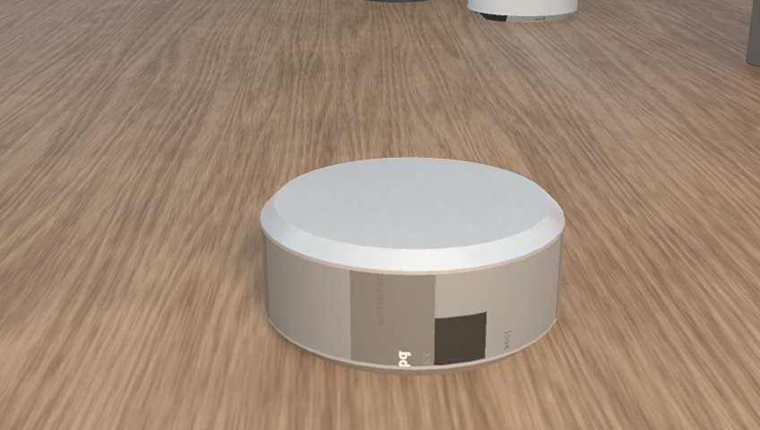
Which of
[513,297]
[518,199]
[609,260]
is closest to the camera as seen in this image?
[513,297]

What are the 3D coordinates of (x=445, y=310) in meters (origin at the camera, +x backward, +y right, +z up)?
(-0.246, 0.016, -0.023)

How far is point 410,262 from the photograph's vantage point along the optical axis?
24.3 centimetres

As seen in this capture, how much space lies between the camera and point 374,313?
0.247 metres

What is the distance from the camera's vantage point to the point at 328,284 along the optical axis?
0.249m

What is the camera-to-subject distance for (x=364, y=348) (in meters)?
0.251

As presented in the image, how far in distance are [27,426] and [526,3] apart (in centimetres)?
59.1

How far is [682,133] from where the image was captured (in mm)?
469

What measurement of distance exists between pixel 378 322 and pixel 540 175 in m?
0.182

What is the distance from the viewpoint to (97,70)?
1.991 ft

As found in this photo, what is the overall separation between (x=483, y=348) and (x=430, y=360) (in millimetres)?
14

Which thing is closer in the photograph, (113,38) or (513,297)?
(513,297)

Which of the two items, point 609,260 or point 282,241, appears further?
point 609,260

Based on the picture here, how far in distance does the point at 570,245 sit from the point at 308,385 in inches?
4.92

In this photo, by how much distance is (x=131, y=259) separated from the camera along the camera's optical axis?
0.329m

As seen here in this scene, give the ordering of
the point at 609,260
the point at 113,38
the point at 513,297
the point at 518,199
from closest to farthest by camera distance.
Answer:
the point at 513,297 < the point at 518,199 < the point at 609,260 < the point at 113,38

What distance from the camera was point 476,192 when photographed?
284 millimetres

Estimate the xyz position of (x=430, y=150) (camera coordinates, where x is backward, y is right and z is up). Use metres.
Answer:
(-0.445, 0.023, 0.029)

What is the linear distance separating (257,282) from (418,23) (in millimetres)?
484

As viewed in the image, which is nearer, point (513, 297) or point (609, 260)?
point (513, 297)

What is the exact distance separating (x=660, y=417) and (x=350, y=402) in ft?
0.243

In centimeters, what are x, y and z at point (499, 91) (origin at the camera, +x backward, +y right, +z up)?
(-55.0, 6.6, 6.8)

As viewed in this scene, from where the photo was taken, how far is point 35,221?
0.363 meters
